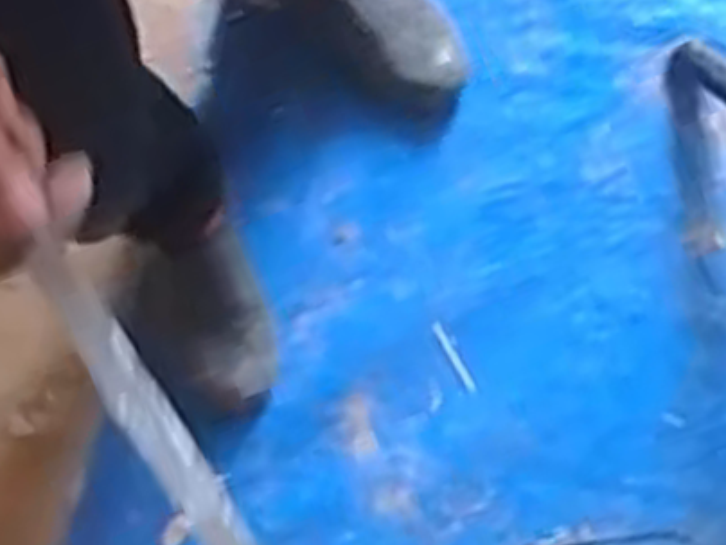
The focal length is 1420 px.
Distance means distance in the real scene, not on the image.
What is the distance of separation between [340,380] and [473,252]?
17.7 cm

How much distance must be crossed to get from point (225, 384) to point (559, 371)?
0.316 m

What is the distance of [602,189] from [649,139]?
0.220ft

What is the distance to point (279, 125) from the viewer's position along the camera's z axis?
1.395m

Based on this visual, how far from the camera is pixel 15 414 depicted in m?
1.364

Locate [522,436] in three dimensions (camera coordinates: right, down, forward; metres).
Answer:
(0.148, 0.153, 1.329)

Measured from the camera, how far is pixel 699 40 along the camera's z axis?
1.383 metres

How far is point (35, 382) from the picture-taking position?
1.369 metres

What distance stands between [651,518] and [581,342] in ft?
0.576

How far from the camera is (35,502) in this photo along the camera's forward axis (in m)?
1.350

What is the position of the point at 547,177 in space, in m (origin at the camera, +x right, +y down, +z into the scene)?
(0.178, -0.092, 1.377)

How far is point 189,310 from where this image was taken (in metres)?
1.358

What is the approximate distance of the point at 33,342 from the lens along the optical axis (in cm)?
137.0

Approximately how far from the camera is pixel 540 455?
1.324 meters

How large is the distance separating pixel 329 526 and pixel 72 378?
28.8cm

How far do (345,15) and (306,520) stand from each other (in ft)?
1.592

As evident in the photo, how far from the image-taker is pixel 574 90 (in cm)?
138.6

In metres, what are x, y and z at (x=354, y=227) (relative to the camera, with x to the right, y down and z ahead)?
(-0.008, -0.043, 1.374)
